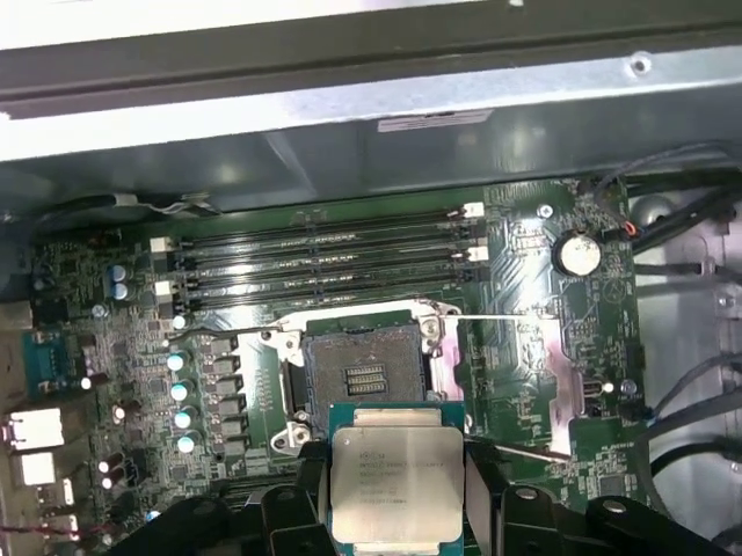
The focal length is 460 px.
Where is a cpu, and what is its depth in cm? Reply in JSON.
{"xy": [398, 481], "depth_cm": 14.3}
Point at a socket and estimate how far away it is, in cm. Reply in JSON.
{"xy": [364, 377], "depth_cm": 23.2}
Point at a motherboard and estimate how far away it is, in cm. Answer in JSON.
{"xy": [522, 266], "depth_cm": 23.4}
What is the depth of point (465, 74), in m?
0.082
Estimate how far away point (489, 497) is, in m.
0.111
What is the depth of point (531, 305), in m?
0.235
